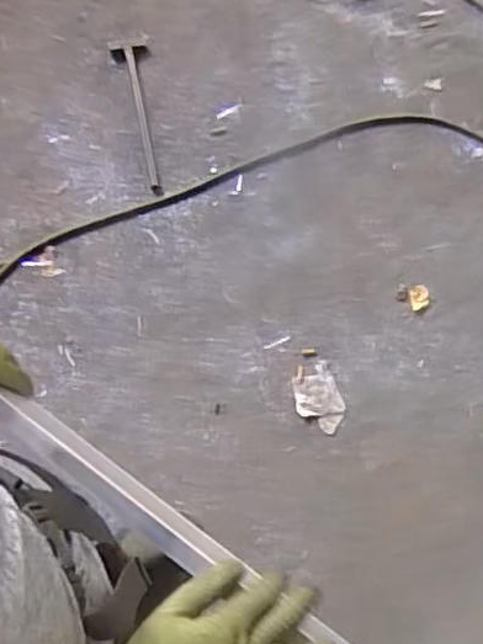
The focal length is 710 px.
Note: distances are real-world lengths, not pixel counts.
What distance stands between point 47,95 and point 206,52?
1.177ft

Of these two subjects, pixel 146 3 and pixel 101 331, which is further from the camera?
pixel 146 3

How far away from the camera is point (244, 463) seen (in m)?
1.372

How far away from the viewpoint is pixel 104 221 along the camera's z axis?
1536 millimetres

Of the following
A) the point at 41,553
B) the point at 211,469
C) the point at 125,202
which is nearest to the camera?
the point at 41,553

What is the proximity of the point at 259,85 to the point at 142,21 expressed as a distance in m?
0.295

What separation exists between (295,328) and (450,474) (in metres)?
0.423

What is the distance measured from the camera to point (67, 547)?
0.521 meters

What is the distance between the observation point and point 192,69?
5.245 ft

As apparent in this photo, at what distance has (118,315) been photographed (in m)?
1.486

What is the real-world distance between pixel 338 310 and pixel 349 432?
0.251m

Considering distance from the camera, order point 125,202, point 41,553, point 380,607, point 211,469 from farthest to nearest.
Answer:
point 125,202 > point 211,469 > point 380,607 > point 41,553

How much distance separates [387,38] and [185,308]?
70.6 centimetres

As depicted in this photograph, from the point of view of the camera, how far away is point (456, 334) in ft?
4.542

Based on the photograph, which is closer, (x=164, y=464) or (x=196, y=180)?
(x=164, y=464)

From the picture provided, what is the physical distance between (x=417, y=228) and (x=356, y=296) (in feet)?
0.629

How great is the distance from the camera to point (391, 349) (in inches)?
55.30

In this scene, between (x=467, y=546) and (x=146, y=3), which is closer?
(x=467, y=546)

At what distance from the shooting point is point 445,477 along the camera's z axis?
51.73 inches

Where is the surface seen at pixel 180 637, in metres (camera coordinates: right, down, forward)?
(-0.047, 0.245, 0.536)

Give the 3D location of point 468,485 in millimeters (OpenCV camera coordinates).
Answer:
(437, 315, 1300)

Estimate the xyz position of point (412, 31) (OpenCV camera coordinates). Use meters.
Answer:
(0.362, -0.604, 1.525)

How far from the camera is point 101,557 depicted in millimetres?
557
